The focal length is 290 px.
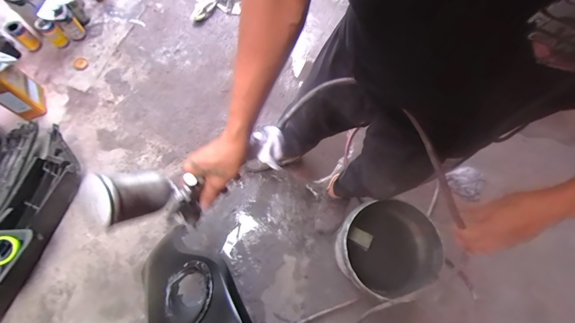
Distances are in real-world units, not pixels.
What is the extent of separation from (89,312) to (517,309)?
1.65m

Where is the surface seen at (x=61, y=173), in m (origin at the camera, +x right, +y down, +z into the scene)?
(-0.892, 0.046, 1.162)

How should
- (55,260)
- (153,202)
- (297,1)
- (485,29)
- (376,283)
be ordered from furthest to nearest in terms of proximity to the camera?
(55,260) → (376,283) → (485,29) → (153,202) → (297,1)

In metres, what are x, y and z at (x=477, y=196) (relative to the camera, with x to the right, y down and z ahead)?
(0.825, 0.154, 1.276)

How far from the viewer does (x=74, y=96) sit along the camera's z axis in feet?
4.46

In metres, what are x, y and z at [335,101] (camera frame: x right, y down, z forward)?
(0.105, -0.131, 0.647)

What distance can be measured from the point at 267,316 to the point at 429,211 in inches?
31.49

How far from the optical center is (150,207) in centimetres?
47.1

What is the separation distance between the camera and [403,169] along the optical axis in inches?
25.99

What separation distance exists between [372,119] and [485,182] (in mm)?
962

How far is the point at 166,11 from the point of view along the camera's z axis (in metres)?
1.51

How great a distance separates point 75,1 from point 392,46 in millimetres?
1536

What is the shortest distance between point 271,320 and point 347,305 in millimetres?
298

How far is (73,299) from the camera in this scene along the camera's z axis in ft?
3.66

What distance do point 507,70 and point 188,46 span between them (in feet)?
4.41

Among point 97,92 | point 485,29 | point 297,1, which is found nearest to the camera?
point 297,1

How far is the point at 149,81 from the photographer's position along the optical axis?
1399mm

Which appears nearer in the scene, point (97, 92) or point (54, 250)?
point (54, 250)

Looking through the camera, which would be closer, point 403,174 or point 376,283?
point 403,174

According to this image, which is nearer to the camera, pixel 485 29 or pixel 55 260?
pixel 485 29

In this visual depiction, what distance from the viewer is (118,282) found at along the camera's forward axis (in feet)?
3.80

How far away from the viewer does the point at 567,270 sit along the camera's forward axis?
116.0 cm

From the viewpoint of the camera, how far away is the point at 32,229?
3.492 feet
